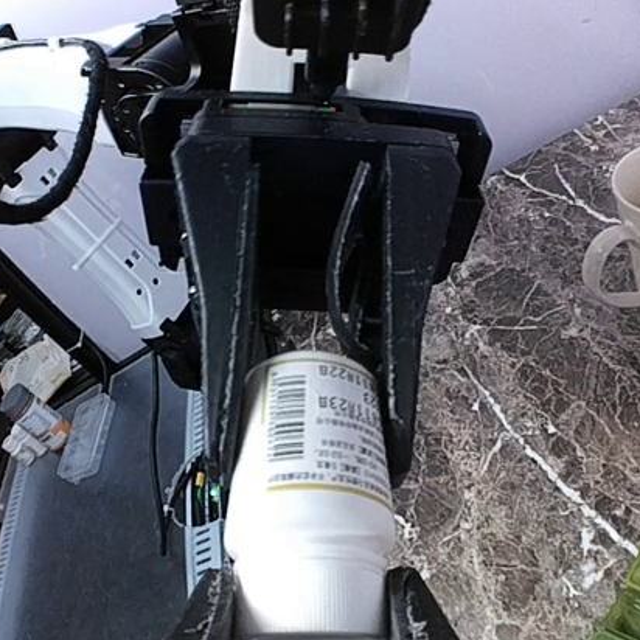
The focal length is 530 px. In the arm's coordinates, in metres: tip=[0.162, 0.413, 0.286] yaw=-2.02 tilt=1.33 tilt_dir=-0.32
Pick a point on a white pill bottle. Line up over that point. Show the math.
White pill bottle: at (311, 524)
Where the gripper would land: (310, 592)
Offset right in the image: about 0.009 m
Offset up in the image: about 0.006 m
Image right, in the arm's axes = (cos(yaw), sin(yaw)) = (cos(-2.02), sin(-2.02)) = (-0.434, -0.901)
Image up, in the arm's axes = (-sin(yaw), cos(yaw)) = (0.901, -0.434)
Move = offset right * image right + offset up * image up = 0.009 * (-0.434, -0.901) + 0.006 * (0.901, -0.434) = (0.002, -0.011) m
New position = tip + move = (0.162, 0.413) + (0.002, -0.011) = (0.164, 0.402) m
Length of the move = sqrt(0.002^2 + (-0.011)^2) = 0.011 m
Lined up already (within 0.02 m)? 0.011 < 0.02, so yes
